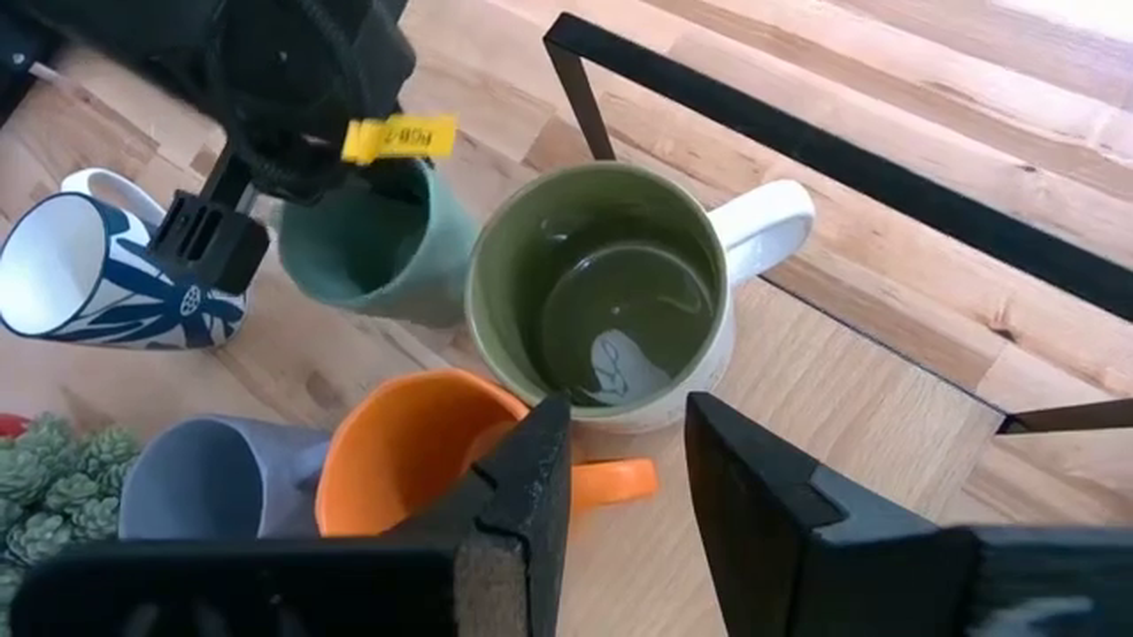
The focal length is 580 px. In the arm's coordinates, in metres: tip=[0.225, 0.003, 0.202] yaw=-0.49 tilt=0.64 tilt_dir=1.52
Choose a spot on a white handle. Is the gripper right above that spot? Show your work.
White handle: pixel (762, 223)
Where the gripper would land: (717, 433)
Gap right in the image ≈ 0.028 m
Gap up in the image ≈ 0.071 m
Image right, in the arm's axes = (cos(yaw), sin(yaw)) = (cos(-0.49), sin(-0.49)) = (0.882, -0.471)
Image up, in the arm's axes = (-sin(yaw), cos(yaw)) = (0.471, 0.882)
Move = gap right × image right + gap up × image up = 0.028 × (0.882, -0.471) + 0.071 × (0.471, 0.882) = (0.058, 0.049) m
Target = tip + move = (0.225, 0.003) + (0.058, 0.049) = (0.283, 0.052) m
Length of the move = √(0.058² + 0.049²) = 0.076 m
Lined up (within 0.02 m)? 0.076 ≥ 0.02, so no
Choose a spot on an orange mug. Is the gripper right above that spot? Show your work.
Orange mug: pixel (434, 418)
Where the gripper would land: (717, 433)
Gap right in the image ≈ -0.107 m
Gap up in the image ≈ 0.004 m
Image right, in the arm's axes = (cos(yaw), sin(yaw)) = (cos(-0.49), sin(-0.49)) = (0.882, -0.471)
Image up, in the arm's axes = (-sin(yaw), cos(yaw)) = (0.471, 0.882)
Move = gap right × image right + gap up × image up = -0.107 × (0.882, -0.471) + 0.004 × (0.471, 0.882) = (-0.092, 0.054) m
Target = tip + move = (0.225, 0.003) + (-0.092, 0.054) = (0.133, 0.057) m
Length of the move = √((-0.092)² + 0.054²) = 0.107 m
Lined up (within 0.02 m)? 0.107 ≥ 0.02, so no
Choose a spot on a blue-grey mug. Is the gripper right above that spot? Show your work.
Blue-grey mug: pixel (89, 292)
Where the gripper would land: (717, 433)
Gap right in the image ≈ -0.332 m
Gap up in the image ≈ 0.074 m
Image right, in the arm's axes = (cos(yaw), sin(yaw)) = (cos(-0.49), sin(-0.49)) = (0.882, -0.471)
Image up, in the arm's axes = (-sin(yaw), cos(yaw)) = (0.471, 0.882)
Move = gap right × image right + gap up × image up = -0.332 × (0.882, -0.471) + 0.074 × (0.471, 0.882) = (-0.258, 0.222) m
Target = tip + move = (0.225, 0.003) + (-0.258, 0.222) = (-0.033, 0.225) m
Length of the move = √((-0.258)² + 0.222²) = 0.340 m
Lined up (within 0.02 m)? 0.340 ≥ 0.02, so no
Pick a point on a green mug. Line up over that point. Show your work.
Green mug: pixel (376, 246)
Where the gripper would land: (717, 433)
Gap right in the image ≈ -0.197 m
Gap up in the image ≈ 0.112 m
Image right, in the arm's axes = (cos(yaw), sin(yaw)) = (cos(-0.49), sin(-0.49)) = (0.882, -0.471)
Image up, in the arm's axes = (-sin(yaw), cos(yaw)) = (0.471, 0.882)
Move = gap right × image right + gap up × image up = -0.197 × (0.882, -0.471) + 0.112 × (0.471, 0.882) = (-0.121, 0.192) m
Target = tip + move = (0.225, 0.003) + (-0.121, 0.192) = (0.104, 0.195) m
Length of the move = √((-0.121)² + 0.192²) = 0.227 m
Lined up already (within 0.02 m)? 0.227 ≥ 0.02, so no
